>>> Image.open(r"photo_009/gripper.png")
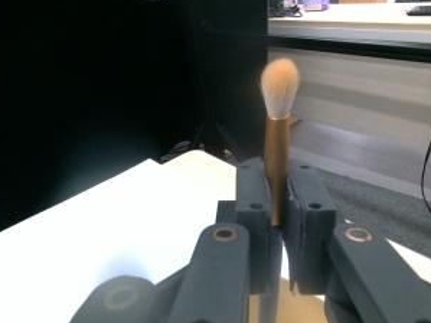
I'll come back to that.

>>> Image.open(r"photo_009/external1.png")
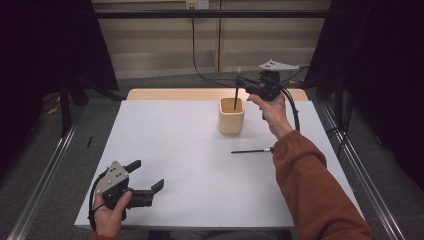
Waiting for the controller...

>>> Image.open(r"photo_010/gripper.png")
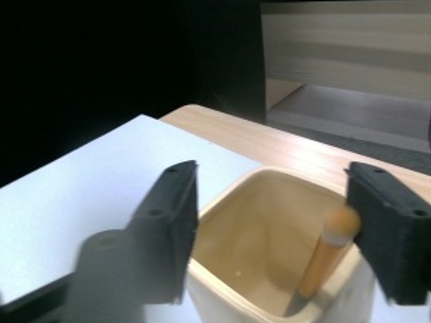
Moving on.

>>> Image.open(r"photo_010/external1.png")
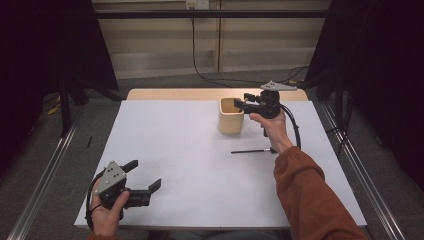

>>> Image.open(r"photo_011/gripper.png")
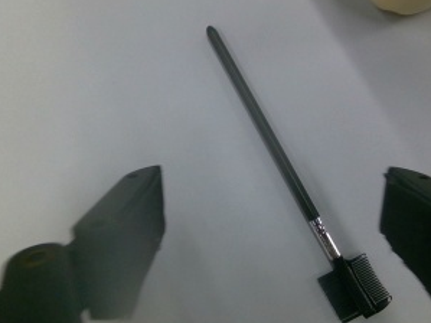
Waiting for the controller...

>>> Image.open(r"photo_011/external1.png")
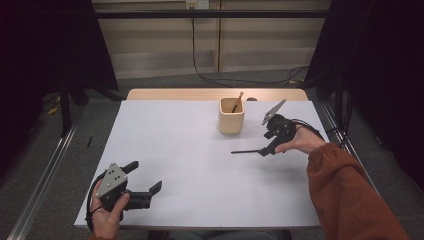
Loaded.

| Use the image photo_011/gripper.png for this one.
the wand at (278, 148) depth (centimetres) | 15.4 |
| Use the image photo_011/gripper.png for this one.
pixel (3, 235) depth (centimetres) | 17.3 |
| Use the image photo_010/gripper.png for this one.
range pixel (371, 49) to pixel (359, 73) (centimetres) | 11.2 |
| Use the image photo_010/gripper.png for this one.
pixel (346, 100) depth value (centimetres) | 179.2 |
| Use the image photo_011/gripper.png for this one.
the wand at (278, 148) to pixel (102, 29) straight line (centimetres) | 12.0 |
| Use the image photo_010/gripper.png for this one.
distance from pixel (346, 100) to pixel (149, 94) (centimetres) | 120.4 |
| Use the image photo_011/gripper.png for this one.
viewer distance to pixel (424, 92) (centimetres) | 14.7 |
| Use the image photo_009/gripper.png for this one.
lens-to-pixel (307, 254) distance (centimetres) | 7.6 |
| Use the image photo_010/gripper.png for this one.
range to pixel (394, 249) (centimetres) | 6.9 |
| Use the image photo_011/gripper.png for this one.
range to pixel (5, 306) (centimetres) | 5.3 |
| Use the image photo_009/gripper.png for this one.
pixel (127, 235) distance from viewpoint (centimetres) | 42.5 |
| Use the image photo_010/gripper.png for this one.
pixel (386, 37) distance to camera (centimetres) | 115.3 |
